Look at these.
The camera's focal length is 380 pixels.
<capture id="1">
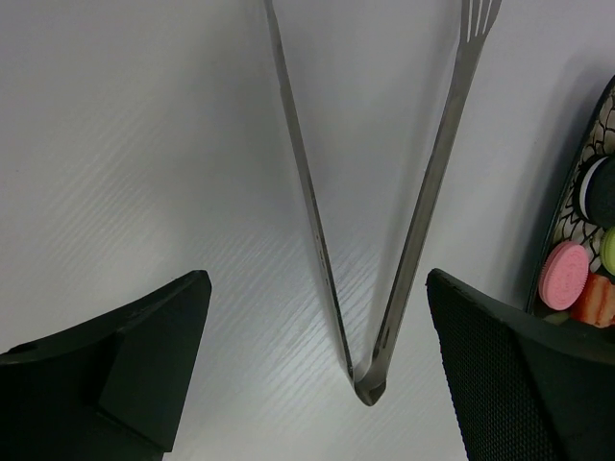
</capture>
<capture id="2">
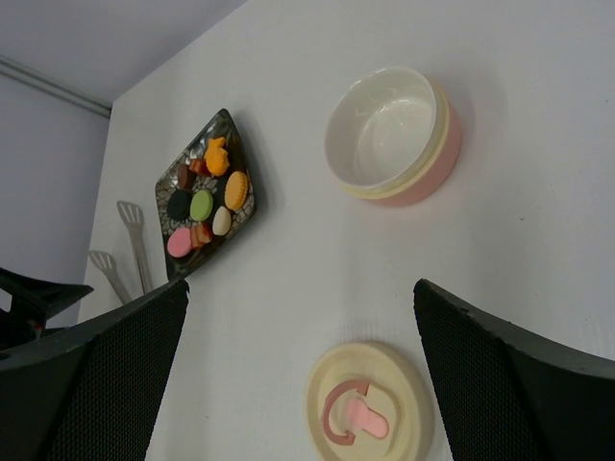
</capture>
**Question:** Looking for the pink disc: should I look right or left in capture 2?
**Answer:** Left.

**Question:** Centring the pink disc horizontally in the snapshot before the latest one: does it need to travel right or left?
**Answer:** Left.

